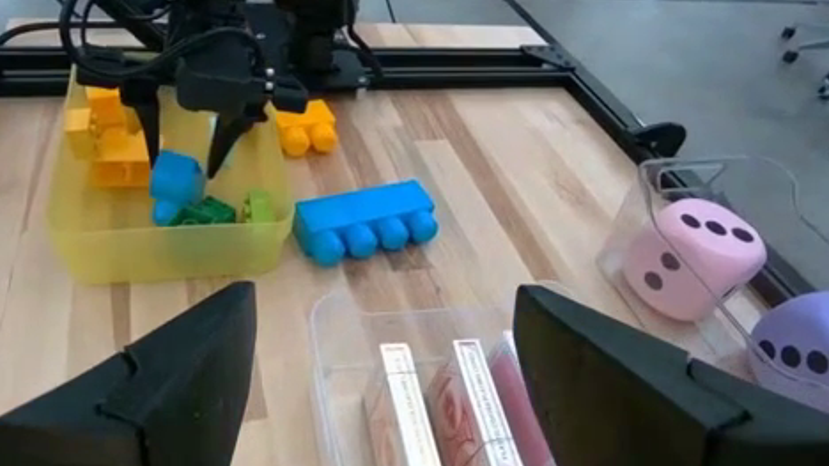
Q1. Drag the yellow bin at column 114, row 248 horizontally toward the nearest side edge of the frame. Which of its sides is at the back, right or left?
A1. right

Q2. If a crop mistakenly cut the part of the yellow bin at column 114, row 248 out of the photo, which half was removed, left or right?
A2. left

